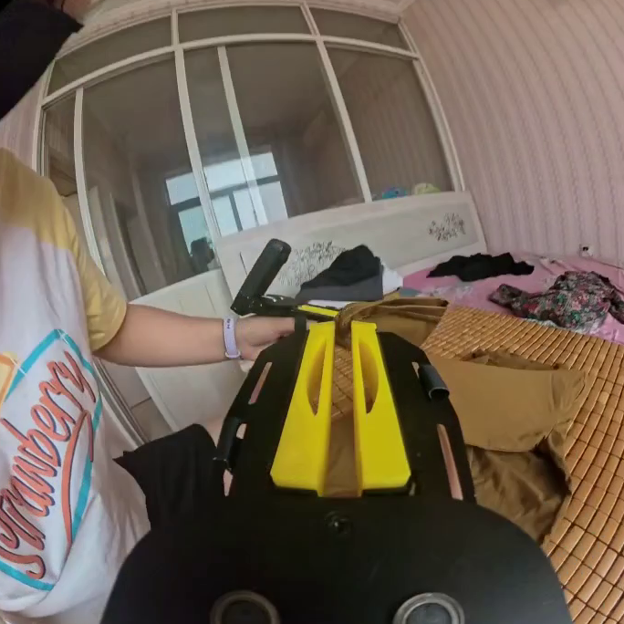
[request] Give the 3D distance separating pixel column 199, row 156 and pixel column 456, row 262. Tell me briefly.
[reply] Measured point to point, pixel column 199, row 156 and pixel column 456, row 262 are 5.6 feet apart.
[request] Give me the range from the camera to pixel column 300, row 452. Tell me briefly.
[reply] The z-distance from the camera to pixel column 300, row 452 is 0.2 feet.
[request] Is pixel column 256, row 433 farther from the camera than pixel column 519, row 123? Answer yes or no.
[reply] No.
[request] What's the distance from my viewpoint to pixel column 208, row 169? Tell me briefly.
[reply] Along the camera's viewing axis, pixel column 208, row 169 is 4.3 feet out.
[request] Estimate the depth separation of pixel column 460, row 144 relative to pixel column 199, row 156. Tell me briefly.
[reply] Relative to pixel column 199, row 156, pixel column 460, row 144 is further back by 1.4 feet.
